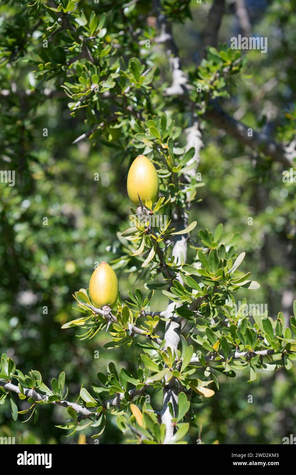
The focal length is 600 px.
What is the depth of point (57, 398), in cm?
44.5
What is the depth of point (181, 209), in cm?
53.5
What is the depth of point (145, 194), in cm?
42.5
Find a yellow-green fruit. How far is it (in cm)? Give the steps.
Pixel: (142, 180)
Edge pixels: (142, 154), (143, 204)
Span in the image = sqrt((143 - 142)^2 + (204 - 154)^2) = 50 px
True span ≈ 3.5 cm
Distance from the camera = focal length * true span / span in the image = 600 * 3.5 / 50 = 42.0 cm
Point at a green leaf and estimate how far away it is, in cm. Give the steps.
Pixel: (182, 405)
Edge pixels: (180, 420), (183, 392)
Span in the image = sqrt((183 - 180)^2 + (420 - 392)^2) = 28 px
True span ≈ 1.9 cm
Distance from the camera = focal length * true span / span in the image = 600 * 1.9 / 28 = 40.7 cm
